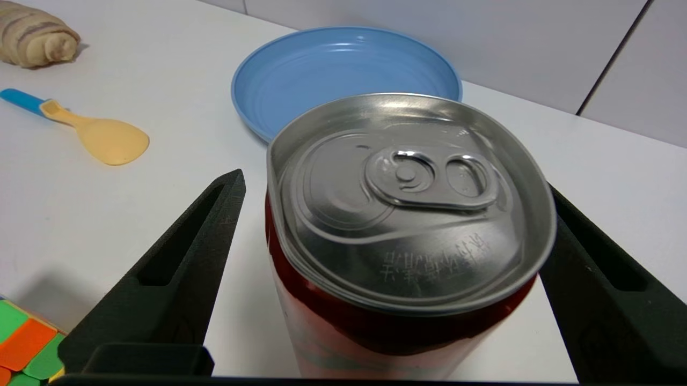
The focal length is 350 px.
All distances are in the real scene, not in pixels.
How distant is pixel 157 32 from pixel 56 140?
0.695ft

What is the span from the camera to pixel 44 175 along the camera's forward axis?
0.276m

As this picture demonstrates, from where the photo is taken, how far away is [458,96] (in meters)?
0.300

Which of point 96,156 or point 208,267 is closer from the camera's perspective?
point 208,267

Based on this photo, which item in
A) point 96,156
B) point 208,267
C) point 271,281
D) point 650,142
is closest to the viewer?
point 208,267

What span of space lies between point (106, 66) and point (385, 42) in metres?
0.312

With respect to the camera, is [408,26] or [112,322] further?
[408,26]

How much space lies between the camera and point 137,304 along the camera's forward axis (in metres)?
0.068

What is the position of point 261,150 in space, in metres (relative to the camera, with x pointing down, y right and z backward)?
(-0.039, -0.073, -0.299)

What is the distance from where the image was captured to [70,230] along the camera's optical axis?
0.241 meters

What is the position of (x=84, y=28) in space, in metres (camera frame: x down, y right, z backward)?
(-0.216, -0.339, -0.446)

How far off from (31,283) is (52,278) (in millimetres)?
11

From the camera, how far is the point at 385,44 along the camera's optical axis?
0.366 metres

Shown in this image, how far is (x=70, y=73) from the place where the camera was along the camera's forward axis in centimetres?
37.7

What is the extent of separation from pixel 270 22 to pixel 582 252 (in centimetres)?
45.6

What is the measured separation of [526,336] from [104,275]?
0.257 metres

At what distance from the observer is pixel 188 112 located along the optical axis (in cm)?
33.3

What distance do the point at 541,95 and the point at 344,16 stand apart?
0.728ft

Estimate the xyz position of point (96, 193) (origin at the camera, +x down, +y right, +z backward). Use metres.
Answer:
(-0.001, -0.191, -0.264)

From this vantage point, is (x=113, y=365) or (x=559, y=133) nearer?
(x=113, y=365)

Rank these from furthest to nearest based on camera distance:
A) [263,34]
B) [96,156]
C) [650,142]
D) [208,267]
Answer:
[263,34], [650,142], [96,156], [208,267]

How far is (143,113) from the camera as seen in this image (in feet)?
1.085

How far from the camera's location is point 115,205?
0.843ft
